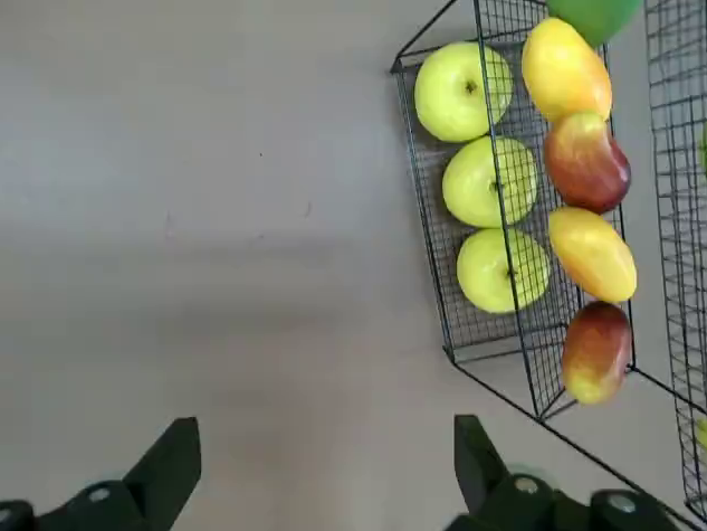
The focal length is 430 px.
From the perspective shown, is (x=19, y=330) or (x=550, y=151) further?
(x=19, y=330)

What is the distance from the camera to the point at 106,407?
2.089 ft

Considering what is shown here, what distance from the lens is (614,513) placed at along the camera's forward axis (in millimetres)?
87

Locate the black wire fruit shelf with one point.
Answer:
[487, 331]

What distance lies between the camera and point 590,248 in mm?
400

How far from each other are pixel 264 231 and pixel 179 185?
0.429 ft

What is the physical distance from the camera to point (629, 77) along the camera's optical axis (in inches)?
22.57

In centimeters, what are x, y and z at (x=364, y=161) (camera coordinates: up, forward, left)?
(14.1, 58.9, -1.5)

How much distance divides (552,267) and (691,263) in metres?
0.209

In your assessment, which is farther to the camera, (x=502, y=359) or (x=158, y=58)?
(x=502, y=359)

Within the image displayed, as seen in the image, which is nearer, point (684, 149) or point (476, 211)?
point (476, 211)

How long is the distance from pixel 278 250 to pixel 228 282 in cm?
8.5

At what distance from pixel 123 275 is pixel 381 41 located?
0.475m

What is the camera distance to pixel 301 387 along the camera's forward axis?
2.096 ft

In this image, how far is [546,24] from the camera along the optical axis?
1.190 feet

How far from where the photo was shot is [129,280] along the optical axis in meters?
0.608

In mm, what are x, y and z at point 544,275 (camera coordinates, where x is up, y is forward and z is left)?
(-12, 523, -232)

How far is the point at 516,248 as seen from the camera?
20.39 inches
